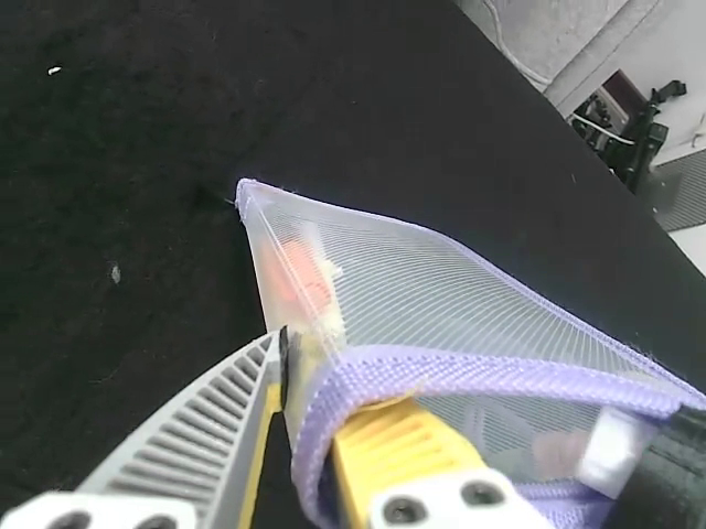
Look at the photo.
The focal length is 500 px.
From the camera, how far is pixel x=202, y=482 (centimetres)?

8.4 centimetres

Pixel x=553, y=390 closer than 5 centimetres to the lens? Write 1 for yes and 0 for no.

0

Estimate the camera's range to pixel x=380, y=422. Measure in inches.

4.0 inches

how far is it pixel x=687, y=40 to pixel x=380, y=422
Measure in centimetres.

210.8 centimetres

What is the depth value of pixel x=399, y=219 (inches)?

13.2 inches

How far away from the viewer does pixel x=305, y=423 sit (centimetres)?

10.8 centimetres

